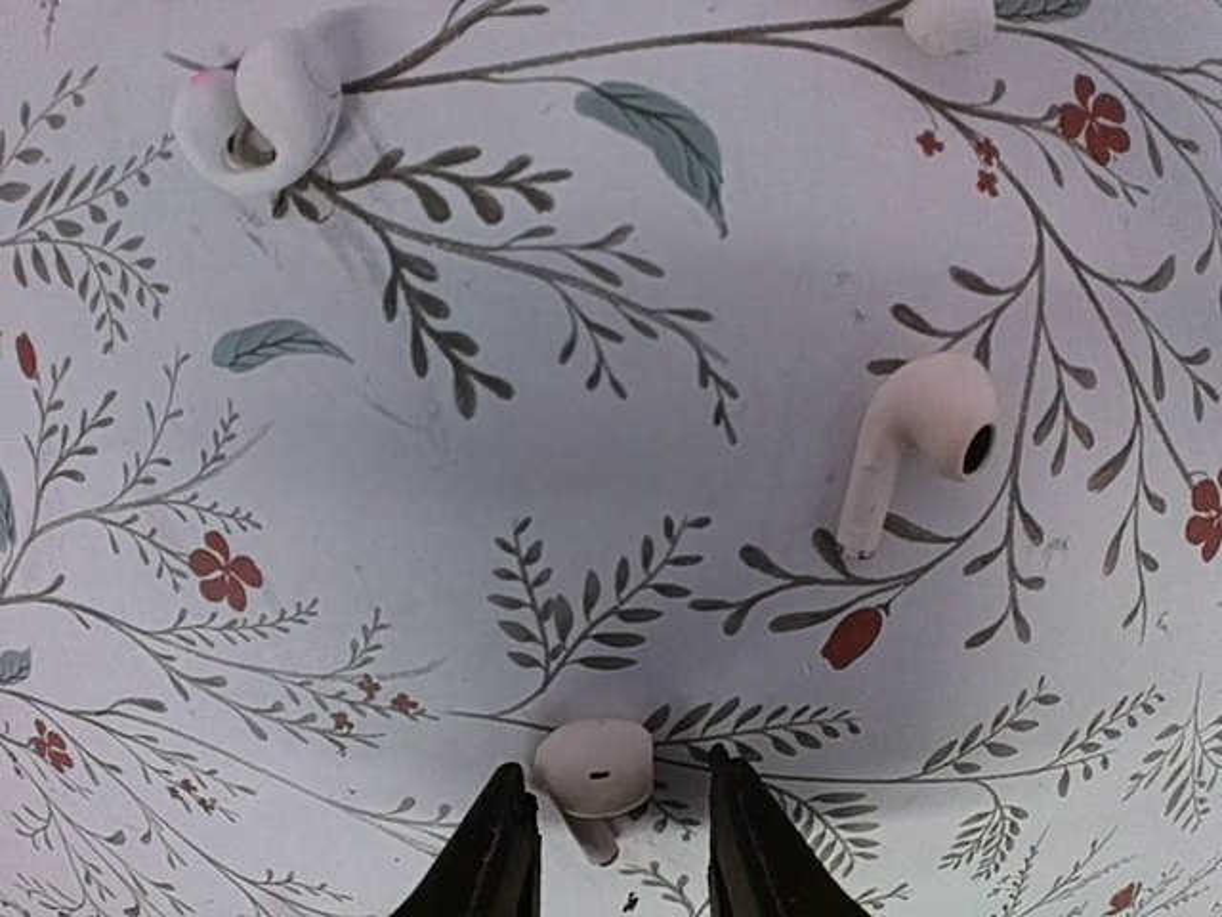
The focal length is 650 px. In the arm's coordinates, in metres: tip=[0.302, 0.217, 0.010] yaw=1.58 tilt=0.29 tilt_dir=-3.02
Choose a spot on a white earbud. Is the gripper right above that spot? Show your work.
White earbud: pixel (596, 763)
Spot straight below the gripper: (622, 788)
Error right in the picture ≈ -0.004 m
Error up in the picture ≈ 0.005 m
Picture right, in the arm's axes = (cos(yaw), sin(yaw)) = (cos(1.58), sin(1.58)) = (-0.009, 1.000)
Picture up, in the arm's axes = (-sin(yaw), cos(yaw)) = (-1.000, -0.009)
Move = error right · picture right + error up · picture up = -0.004 · (-0.009, 1.000) + 0.005 · (-1.000, -0.009) = (-0.005, -0.004) m
New position = tip + move = (0.302, 0.217) + (-0.005, -0.004) = (0.297, 0.213) m
Distance to move = √((-0.005)² + (-0.004)²) = 0.006 m
Lined up (within 0.02 m)? 0.006 < 0.02, so yes
